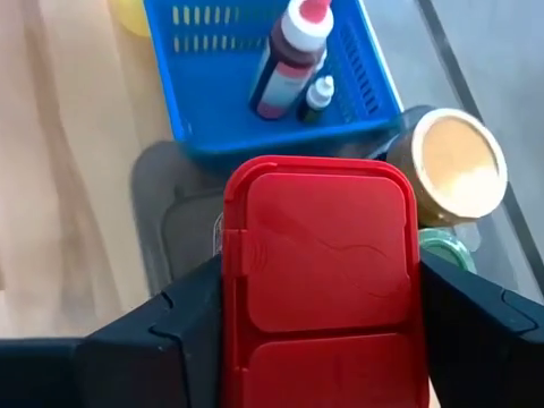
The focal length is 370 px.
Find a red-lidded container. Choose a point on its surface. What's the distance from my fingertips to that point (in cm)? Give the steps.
Where the fingertips would meet: at (329, 265), depth ≈ 10.9 cm
Red-lidded container: at (324, 334), depth ≈ 7.9 cm
Ahead = object depth - fingertip depth = 7.9 - 10.9 = -3.0 cm
Right of the fingertips ≈ -0.4 cm
Down from the fingertips ≈ 1.0 cm
Total distance = √(ahead² + right² + down²) = √((-3.0)² + (-0.4)² + 1.0²) = 3.2 cm
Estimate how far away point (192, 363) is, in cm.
6.6
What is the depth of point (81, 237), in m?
0.228
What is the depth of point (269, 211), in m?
0.082
